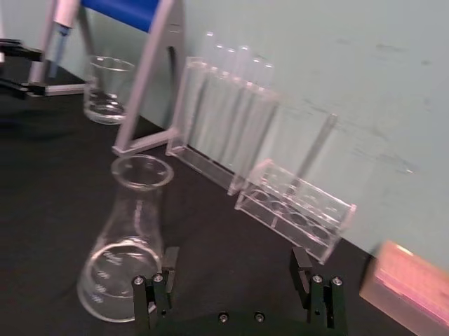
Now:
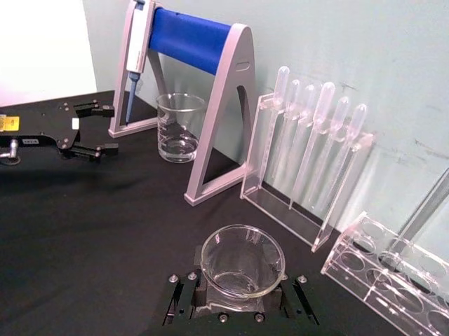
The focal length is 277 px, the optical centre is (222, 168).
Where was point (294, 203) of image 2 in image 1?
[214, 161]
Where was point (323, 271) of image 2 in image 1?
[237, 208]
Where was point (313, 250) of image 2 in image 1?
[230, 194]
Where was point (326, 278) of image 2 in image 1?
[241, 213]
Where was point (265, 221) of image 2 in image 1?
[191, 173]
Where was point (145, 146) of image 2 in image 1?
[70, 108]
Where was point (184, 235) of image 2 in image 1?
[114, 178]
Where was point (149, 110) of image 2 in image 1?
[73, 77]
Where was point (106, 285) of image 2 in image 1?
[34, 213]
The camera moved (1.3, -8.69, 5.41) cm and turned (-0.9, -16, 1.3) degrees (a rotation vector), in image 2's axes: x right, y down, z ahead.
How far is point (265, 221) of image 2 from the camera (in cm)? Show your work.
Match in image 1: (191, 173)
Lens distortion: small
Without the rotation = (191, 173) rotated by (0.9, 16, -1.3) degrees = (269, 168)
Parallax in y = 168 - 221 = -53 px
Pixels from centre = 168 - 168 = 0 px
Depth = (focal length * move down - pixels from centre * move ahead) / parallax = (277 * (-8.69) - 0 * 5.41) / (-53) = (-2407.13 - 0) / (-53) = -2407.13 / (-53) = 45.4 cm
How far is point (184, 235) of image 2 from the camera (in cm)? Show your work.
Match in image 1: (114, 178)
Lens distortion: small
Without the rotation = (114, 178) rotated by (0.9, 16, -1.3) degrees = (197, 175)
Parallax in y = 175 - 235 = -60 px
Pixels from centre = 175 - 168 = 7 px
Depth = (focal length * move down - pixels from centre * move ahead) / parallax = (277 * (-8.69) - 7 * 5.41) / (-60) = (-2407.13 - 37.87) / (-60) = -2445 / (-60) = 40.8 cm
